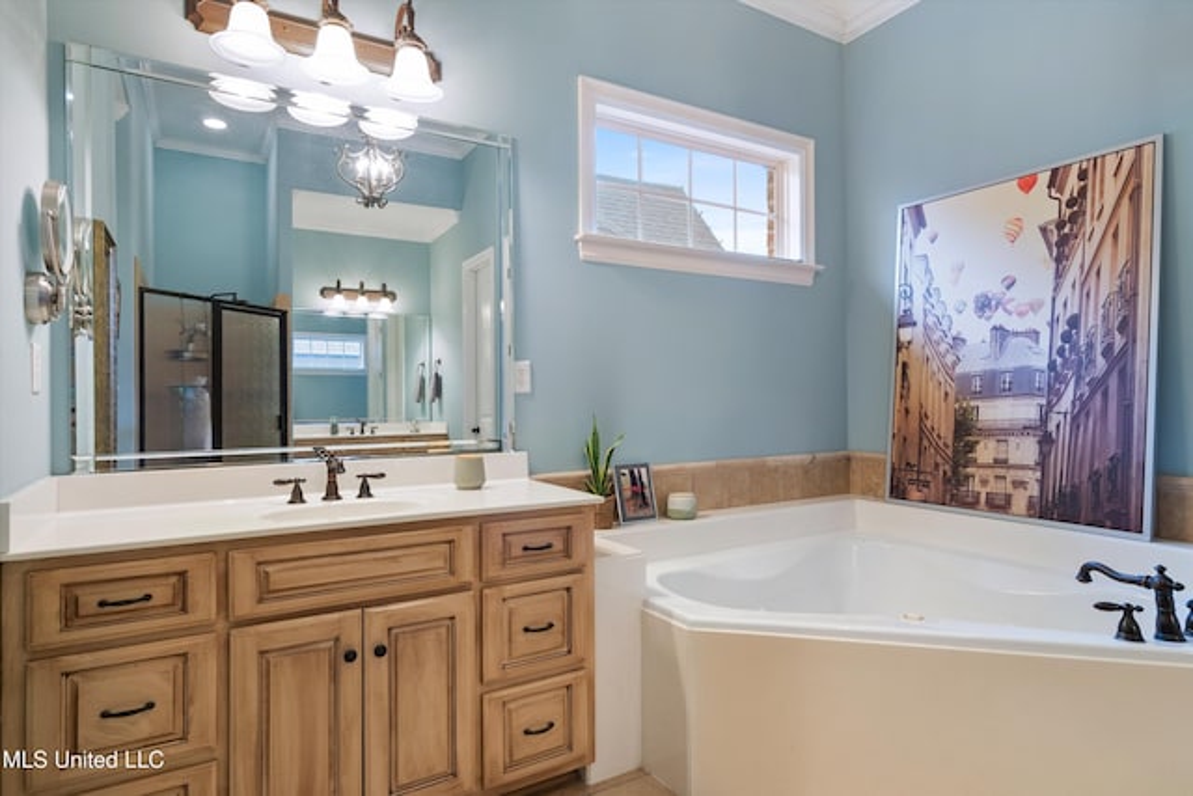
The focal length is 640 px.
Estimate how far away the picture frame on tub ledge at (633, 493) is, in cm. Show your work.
Edges: (631, 463), (638, 521)
Actual size: about 23.1 cm
Apparent size = sqrt((638 - 631)^2 + (521 - 463)^2) = 58 px
Depth = focal length * actual size / apparent size = 640 * 23.1 / 58 = 254.9 cm
